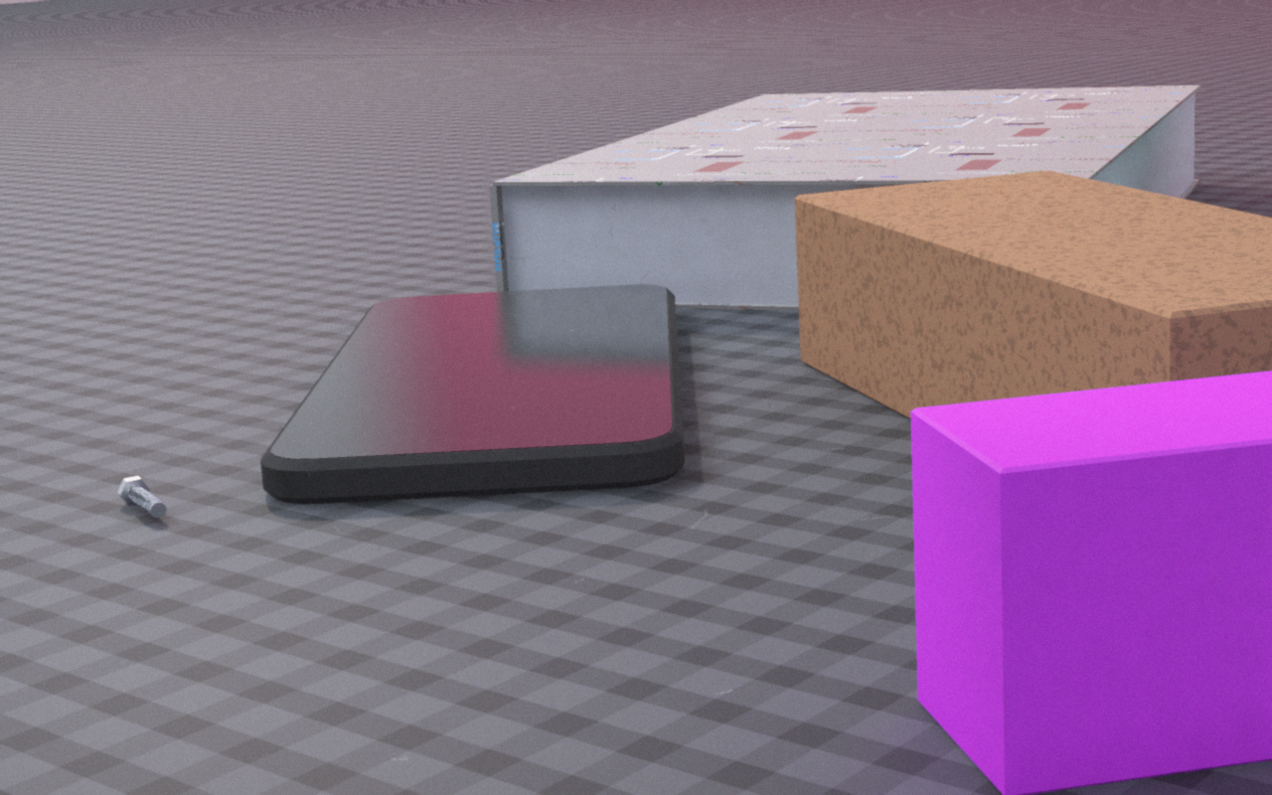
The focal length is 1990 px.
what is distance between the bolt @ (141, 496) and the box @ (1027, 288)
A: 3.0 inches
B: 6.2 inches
B: 6.2 inches
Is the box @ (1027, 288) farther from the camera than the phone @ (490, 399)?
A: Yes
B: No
B: No
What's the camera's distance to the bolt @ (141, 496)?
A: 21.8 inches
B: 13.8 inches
B: 13.8 inches
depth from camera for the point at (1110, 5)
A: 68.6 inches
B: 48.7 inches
A: 68.6 inches
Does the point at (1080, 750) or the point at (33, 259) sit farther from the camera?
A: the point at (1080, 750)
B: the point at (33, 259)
B: the point at (33, 259)
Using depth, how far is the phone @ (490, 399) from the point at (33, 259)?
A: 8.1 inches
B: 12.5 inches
B: 12.5 inches
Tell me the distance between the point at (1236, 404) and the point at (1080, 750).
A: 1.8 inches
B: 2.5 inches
A: 1.8 inches
